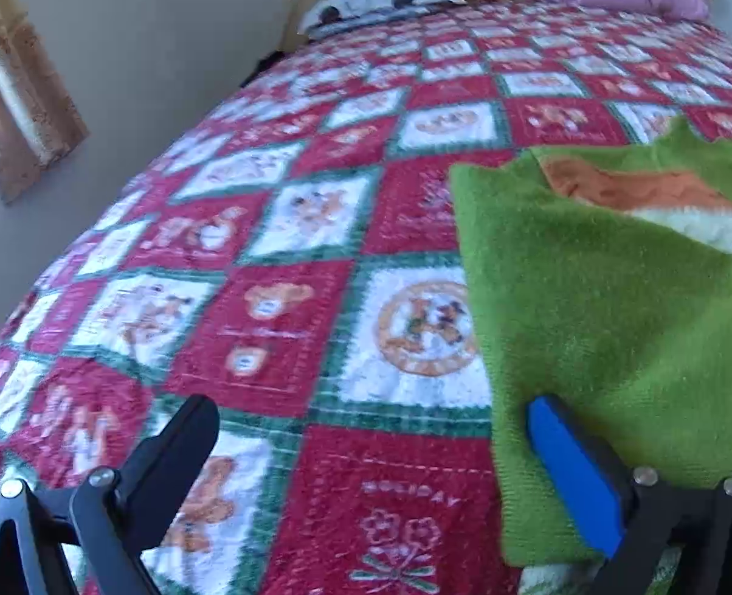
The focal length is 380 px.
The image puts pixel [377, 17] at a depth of 962 mm.
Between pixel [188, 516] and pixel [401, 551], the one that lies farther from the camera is pixel [188, 516].
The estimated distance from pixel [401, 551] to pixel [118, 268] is 324 mm.
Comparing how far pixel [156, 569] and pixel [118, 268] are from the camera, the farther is pixel [118, 268].
